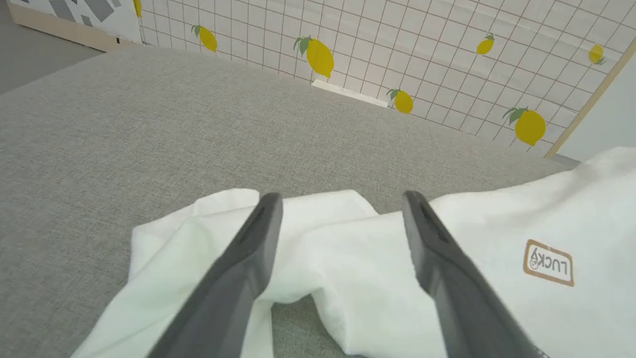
Seen from the camera, the surface at (477,315) lies at a depth of 66 mm.
As the crow flies, the surface at (477,315) to the surface at (398,291) is 95 mm.
The estimated depth of the surface at (88,329) from the camera is 141 mm.
Comparing how far the surface at (492,252) and the surface at (451,298) are from the camera, the farther is the surface at (492,252).
